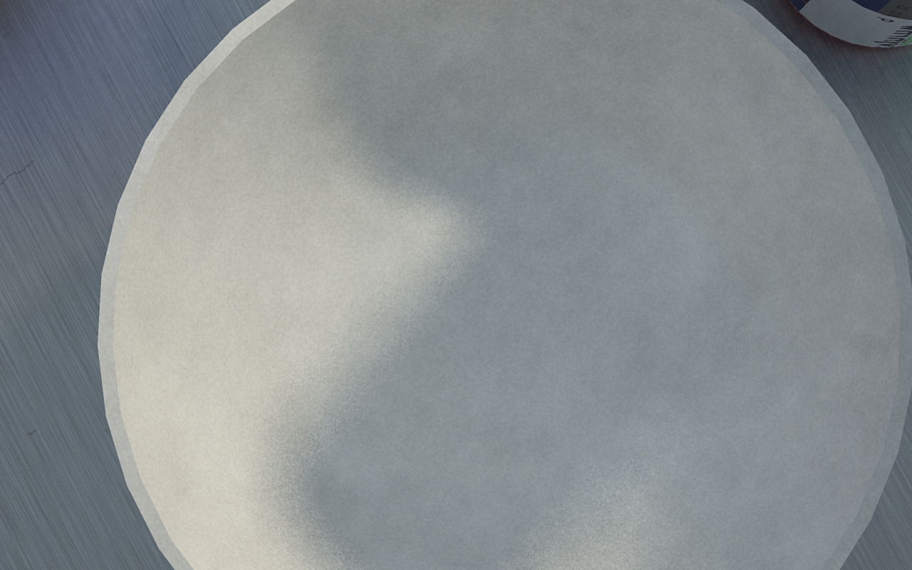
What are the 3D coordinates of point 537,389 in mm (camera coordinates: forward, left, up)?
(400, -18, -24)

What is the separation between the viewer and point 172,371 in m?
0.37

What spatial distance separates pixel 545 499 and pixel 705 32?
0.360 feet

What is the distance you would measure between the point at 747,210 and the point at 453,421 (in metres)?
0.08

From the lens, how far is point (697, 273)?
39.9cm

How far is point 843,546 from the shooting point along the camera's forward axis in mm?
353

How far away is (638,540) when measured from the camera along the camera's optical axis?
1.277 feet

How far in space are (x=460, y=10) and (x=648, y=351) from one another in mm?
88

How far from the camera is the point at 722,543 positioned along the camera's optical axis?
1.240 ft

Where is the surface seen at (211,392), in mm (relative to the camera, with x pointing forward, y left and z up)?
(381, 53, -23)

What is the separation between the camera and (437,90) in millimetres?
393

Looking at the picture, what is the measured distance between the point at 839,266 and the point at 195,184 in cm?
13.6

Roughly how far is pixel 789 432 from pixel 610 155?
7.4 cm

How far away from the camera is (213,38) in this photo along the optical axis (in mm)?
408

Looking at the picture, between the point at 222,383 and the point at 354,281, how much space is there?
39 millimetres

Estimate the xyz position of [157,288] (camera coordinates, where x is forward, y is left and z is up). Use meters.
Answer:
(0.369, 0.062, -0.001)

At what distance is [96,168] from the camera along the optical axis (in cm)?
40.7

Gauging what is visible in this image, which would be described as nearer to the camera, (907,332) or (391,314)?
(907,332)

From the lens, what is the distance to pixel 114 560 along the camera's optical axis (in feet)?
1.32

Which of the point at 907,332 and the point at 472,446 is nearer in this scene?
the point at 907,332
